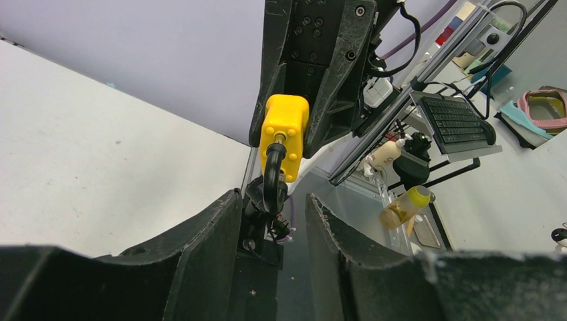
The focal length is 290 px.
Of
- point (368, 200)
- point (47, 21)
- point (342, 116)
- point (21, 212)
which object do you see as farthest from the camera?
point (368, 200)

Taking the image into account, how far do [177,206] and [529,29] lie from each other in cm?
75.2

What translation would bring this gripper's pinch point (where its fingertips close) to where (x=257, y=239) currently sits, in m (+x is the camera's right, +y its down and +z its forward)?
(-0.053, 0.158, 0.527)

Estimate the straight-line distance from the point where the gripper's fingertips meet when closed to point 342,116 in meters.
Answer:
0.113

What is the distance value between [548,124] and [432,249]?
1.235m

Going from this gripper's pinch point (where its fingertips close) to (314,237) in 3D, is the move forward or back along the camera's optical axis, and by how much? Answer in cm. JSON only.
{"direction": "back", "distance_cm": 5.2}

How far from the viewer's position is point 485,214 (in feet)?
7.358

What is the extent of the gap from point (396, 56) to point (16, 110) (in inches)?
35.44

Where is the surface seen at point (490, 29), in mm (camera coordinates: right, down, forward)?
(444, -287, 608)

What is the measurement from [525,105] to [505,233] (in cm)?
99.9

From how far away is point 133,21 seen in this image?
2.388ft

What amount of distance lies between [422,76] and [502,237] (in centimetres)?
201.1

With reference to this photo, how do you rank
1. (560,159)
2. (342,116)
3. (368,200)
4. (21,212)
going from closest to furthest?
(342,116)
(21,212)
(368,200)
(560,159)

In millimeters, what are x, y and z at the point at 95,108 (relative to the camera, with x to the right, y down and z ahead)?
(-467, -139, 721)

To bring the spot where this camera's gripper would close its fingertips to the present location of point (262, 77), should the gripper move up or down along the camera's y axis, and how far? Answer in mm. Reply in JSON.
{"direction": "up", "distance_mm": 79}

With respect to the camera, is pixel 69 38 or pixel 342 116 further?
pixel 69 38

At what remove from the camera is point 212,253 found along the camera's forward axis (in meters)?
0.092

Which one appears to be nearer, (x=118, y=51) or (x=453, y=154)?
(x=453, y=154)

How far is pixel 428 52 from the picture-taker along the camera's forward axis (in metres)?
0.737

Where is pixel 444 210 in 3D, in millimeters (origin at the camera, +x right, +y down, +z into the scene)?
(1471, 418, 2604)

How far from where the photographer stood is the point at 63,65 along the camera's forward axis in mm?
817

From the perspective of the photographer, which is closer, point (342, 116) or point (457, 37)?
point (342, 116)

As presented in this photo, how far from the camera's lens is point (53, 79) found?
72.1 cm

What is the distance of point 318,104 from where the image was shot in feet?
0.633

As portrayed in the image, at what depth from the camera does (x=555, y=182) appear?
190.5 centimetres

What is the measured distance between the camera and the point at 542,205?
1922 millimetres

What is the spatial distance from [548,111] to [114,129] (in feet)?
9.251
